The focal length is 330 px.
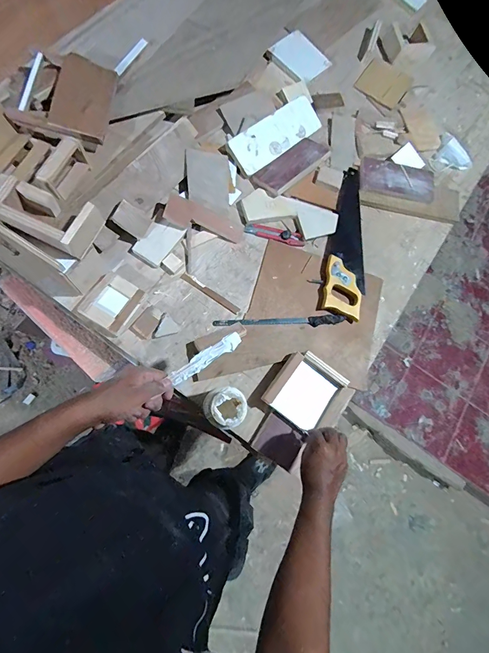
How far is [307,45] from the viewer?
94.1 cm

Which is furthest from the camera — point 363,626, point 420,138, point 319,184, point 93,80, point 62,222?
point 363,626

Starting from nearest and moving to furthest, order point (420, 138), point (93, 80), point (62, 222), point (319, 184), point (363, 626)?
point (62, 222)
point (93, 80)
point (319, 184)
point (420, 138)
point (363, 626)

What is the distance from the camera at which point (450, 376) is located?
1.428 metres

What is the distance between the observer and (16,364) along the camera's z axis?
1277 millimetres

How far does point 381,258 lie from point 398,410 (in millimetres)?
804

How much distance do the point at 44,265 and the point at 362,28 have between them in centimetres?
116.5

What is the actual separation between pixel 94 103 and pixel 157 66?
218 mm

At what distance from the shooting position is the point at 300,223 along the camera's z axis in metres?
0.823

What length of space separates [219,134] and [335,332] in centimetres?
59.1

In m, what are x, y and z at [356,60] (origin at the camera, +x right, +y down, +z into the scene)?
(0.339, -0.802, 0.986)

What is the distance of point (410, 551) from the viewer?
52.96 inches

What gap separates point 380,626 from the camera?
1.254 metres

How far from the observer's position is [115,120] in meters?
0.758

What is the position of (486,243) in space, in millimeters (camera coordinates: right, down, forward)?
(1203, -410, 1622)

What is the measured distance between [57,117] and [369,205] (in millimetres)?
764

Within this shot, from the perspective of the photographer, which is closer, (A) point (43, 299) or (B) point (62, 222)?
(B) point (62, 222)

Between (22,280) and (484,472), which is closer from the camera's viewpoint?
(22,280)

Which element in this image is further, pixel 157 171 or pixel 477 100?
pixel 477 100

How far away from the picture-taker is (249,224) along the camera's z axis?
81.0 cm

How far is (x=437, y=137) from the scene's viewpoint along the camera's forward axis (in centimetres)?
96.1

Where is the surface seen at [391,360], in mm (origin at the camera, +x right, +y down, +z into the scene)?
(641, 150, 1425)

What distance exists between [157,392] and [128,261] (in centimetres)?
38.0
